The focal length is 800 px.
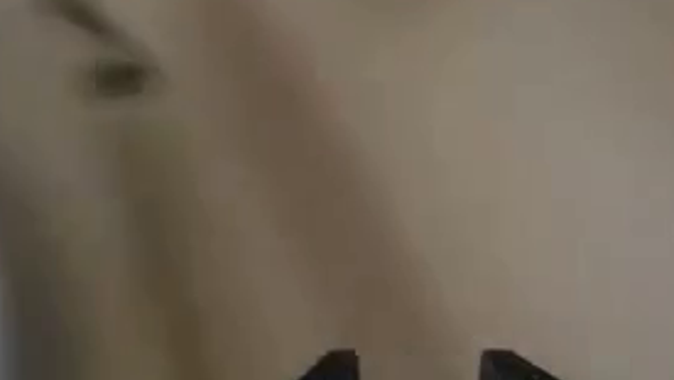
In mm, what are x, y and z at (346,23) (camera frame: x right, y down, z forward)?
(3, -51, 249)

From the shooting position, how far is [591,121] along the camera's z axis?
214 millimetres

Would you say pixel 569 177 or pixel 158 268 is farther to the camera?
pixel 158 268

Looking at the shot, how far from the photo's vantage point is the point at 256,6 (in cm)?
26.2

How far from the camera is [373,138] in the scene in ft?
0.76

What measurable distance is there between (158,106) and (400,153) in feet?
0.27

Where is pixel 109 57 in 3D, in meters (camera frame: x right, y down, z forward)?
(-0.076, -0.044, 0.272)

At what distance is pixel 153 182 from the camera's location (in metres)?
0.25

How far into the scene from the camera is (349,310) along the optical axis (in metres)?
0.21

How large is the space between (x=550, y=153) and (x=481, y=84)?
2.9cm

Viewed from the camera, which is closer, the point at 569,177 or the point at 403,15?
the point at 569,177

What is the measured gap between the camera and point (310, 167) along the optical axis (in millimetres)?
234

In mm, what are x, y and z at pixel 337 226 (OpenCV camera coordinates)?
(0, 11, 225)

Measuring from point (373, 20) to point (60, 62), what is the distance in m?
0.11

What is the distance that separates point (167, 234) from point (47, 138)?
2.35 inches

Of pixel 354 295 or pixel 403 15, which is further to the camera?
pixel 403 15

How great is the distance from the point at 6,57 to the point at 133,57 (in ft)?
0.17

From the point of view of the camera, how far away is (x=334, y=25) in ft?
0.82

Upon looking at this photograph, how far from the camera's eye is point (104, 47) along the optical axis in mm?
274

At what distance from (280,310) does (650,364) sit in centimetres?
9.8

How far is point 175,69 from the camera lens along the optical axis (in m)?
0.26
